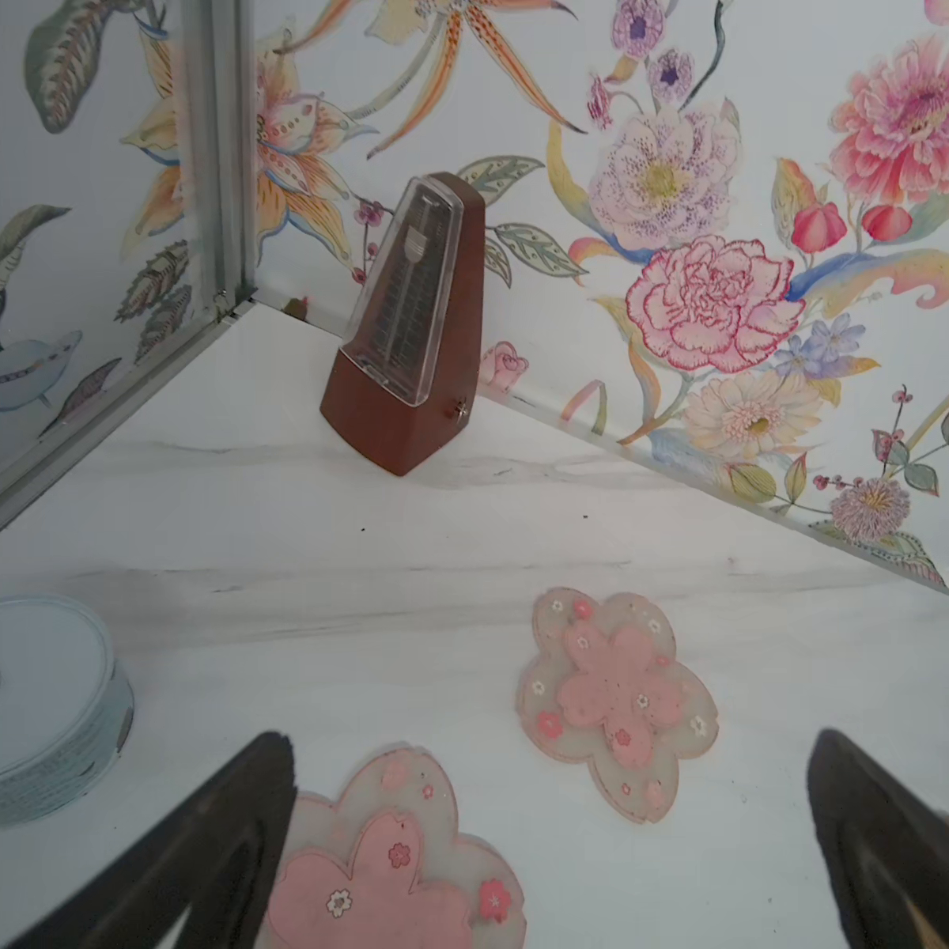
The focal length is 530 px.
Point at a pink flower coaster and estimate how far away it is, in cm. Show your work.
Pixel: (614, 706)
Edge pixels: (534, 625), (696, 756)
Size in the image = √((696 − 534)² + (756 − 625)²) = 208 px
Physical size ≈ 14.2 cm
Depth = focal length × physical size ÷ size in the image = 530 × 14.2 ÷ 208 = 36.2 cm
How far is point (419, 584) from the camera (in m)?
0.381
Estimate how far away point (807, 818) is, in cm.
37.6
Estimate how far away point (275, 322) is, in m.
0.500
